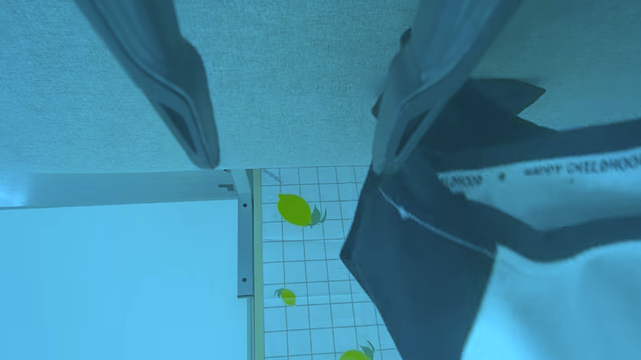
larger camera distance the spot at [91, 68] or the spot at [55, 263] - The spot at [55, 263]
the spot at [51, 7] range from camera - 0.242 m
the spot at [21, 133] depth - 0.359 m
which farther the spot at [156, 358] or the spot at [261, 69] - The spot at [156, 358]
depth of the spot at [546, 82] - 0.341 m
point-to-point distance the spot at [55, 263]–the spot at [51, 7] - 0.925 m
